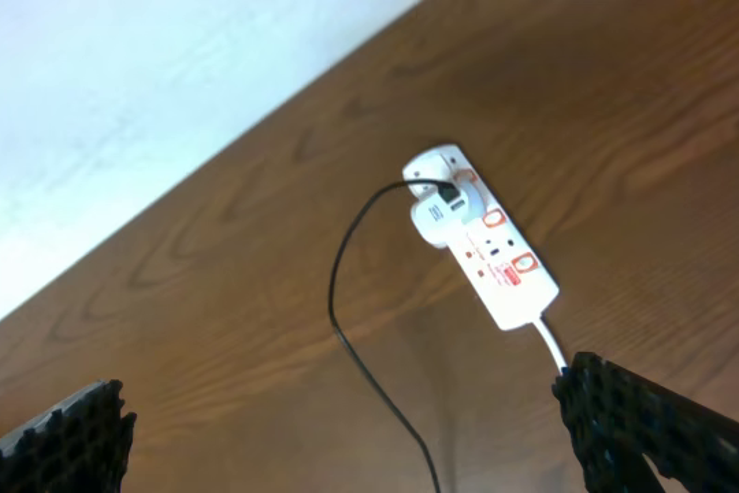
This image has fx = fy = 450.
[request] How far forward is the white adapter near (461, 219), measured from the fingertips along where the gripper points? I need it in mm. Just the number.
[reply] 330
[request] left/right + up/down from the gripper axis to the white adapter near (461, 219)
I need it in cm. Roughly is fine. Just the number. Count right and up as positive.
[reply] [13, -9]
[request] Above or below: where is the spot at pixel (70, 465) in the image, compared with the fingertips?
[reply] below
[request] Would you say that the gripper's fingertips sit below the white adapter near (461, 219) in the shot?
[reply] yes
